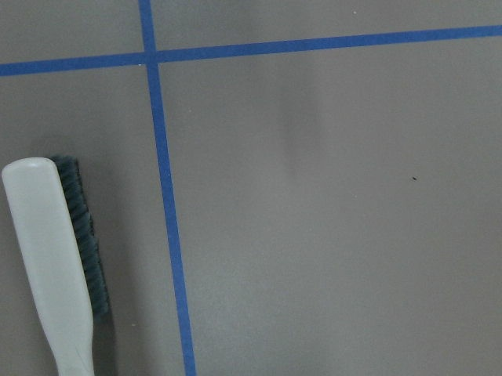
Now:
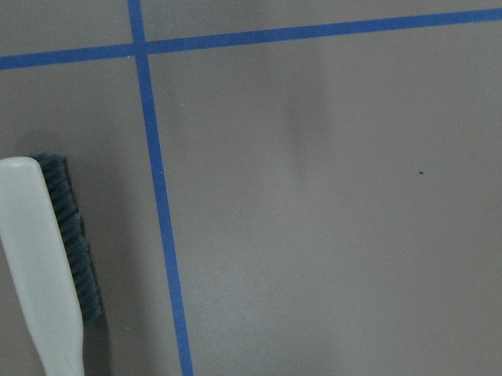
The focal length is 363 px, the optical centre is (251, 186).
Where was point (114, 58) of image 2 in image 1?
[126, 66]
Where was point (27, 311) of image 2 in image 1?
[39, 305]
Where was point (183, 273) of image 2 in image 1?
[187, 272]
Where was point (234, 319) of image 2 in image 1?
[236, 316]
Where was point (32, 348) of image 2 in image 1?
[40, 343]
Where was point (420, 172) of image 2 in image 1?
[414, 178]
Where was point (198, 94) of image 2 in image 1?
[205, 101]
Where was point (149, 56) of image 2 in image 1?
[159, 64]
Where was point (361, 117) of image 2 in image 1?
[359, 125]
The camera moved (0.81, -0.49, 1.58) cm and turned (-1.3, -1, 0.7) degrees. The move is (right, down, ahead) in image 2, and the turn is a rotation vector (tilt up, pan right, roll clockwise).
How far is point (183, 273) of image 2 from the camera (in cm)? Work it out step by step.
In image 1: (187, 272)
Lens distortion: small
With the camera's turn undone = (187, 272) rotated by (1.3, 1, -0.7) degrees = (195, 264)
Shift in x = 195 − 183 = 12 px
Pixels from centre = 195 − 251 = -56 px
Depth = (focal length × move right − pixels from centre × move ahead) ÷ shift = (363 × 0.81 − (-56) × 1.58) ÷ 12 = (294.03 − (-88.48)) ÷ 12 = 382.51 ÷ 12 = 31.9 cm
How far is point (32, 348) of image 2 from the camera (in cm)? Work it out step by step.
In image 1: (40, 343)
Lens distortion: small
With the camera's turn undone = (40, 343) rotated by (1.3, 1, -0.7) degrees = (52, 334)
Shift in x = 52 − 32 = 20 px
Pixels from centre = 52 − 251 = -199 px
Depth = (focal length × move right − pixels from centre × move ahead) ÷ shift = (363 × 0.81 − (-199) × 1.58) ÷ 20 = (294.03 − (-314.42)) ÷ 20 = 608.45 ÷ 20 = 30.4 cm
